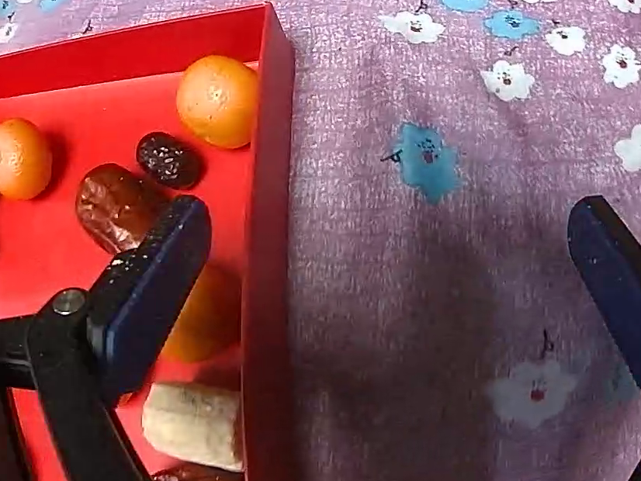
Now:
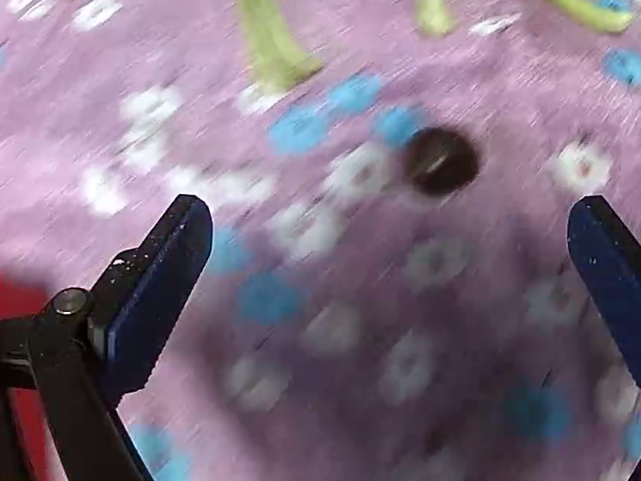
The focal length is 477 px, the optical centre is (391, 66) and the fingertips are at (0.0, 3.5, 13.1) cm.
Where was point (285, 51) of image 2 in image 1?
out of view
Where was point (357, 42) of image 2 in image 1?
out of view
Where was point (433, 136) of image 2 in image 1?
out of view
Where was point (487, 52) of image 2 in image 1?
out of view
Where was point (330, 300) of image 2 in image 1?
[558, 24]
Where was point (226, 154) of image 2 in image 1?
out of view
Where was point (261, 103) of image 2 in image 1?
out of view
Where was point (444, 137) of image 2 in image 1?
out of view
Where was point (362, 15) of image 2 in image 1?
out of view
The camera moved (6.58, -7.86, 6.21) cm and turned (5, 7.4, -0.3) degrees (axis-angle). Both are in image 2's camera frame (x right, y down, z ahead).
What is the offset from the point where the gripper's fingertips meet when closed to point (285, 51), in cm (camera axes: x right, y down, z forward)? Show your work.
In image 1: out of view, so can't triangulate
Depth by eye ≈ 20.7 cm
Right of the camera = (x - centre x) · depth / focal length = (285 - 391) · 20.7 / 477 = -4.6 cm
Down from the camera = (y - centre y) · depth / focal length = (51 - 66) · 20.7 / 477 = -0.7 cm
Offset = (right, down, depth) - fingertips = (-4.6, -0.7, 20.7) - (0.0, 3.5, 13.1) = (-4.6, -4.2, 7.6) cm
Would the fingertips close on that exact spot? no
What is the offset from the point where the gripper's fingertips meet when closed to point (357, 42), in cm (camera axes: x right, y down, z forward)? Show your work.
In image 1: out of view, so can't triangulate
Depth by eye ≈ 21.6 cm
Right of the camera = (x - centre x) · depth / focal length = (357 - 391) · 21.6 / 477 = -1.5 cm
Down from the camera = (y - centre y) · depth / focal length = (42 - 66) · 21.6 / 477 = -1.1 cm
Offset = (right, down, depth) - fingertips = (-1.5, -1.1, 21.6) - (0.0, 3.5, 13.1) = (-1.5, -4.6, 8.5) cm
Would the fingertips close on that exact spot? no
